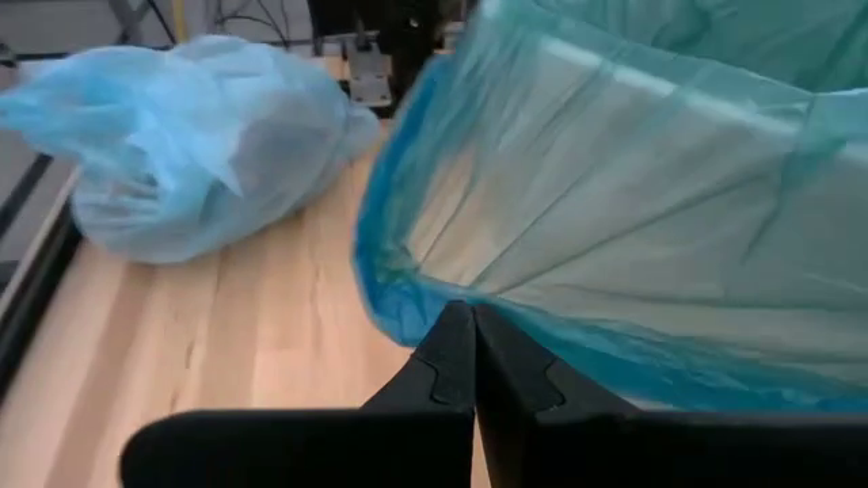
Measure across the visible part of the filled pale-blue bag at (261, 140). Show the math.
Physical size ≈ 29.7 cm
Opposite edges: (75, 162), (376, 127)
Apparent size = √((376 − 75)² + (162 − 127)²) = 303 px
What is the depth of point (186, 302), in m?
0.396
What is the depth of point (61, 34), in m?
2.317
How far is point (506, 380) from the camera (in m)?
0.070
